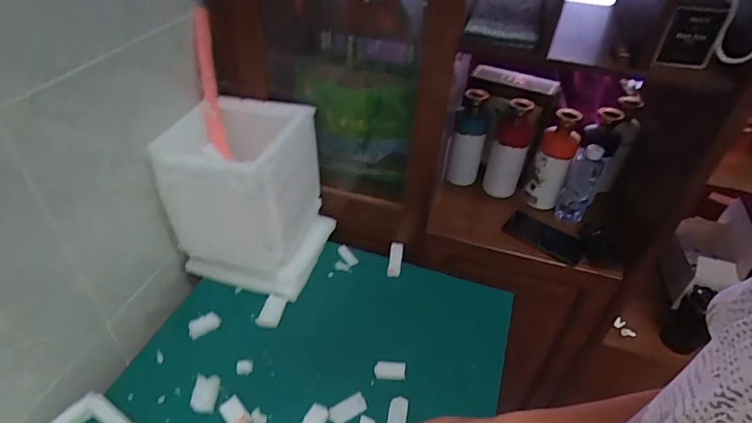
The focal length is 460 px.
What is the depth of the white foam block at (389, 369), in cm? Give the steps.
Edge pixels: (373, 369), (405, 371)
Physical span ≈ 5.5 cm
Apparent span = √((405 - 373)² + (371 - 369)²) = 32 px
Distance = focal length × physical span / apparent span = 460 × 5.5 / 32 = 79.1 cm
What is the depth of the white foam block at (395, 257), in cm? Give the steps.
Edge pixels: (398, 242), (392, 277)
Physical span ≈ 7.5 cm
Apparent span = √((398 - 392)² + (277 - 242)²) = 36 px
Distance = focal length × physical span / apparent span = 460 × 7.5 / 36 = 95.8 cm
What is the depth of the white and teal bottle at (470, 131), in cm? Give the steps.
Edge pixels: (479, 89), (459, 186)
Physical span ≈ 22.9 cm
Apparent span = √((479 - 459)² + (186 - 89)²) = 99 px
Distance = focal length × physical span / apparent span = 460 × 22.9 / 99 = 106.4 cm
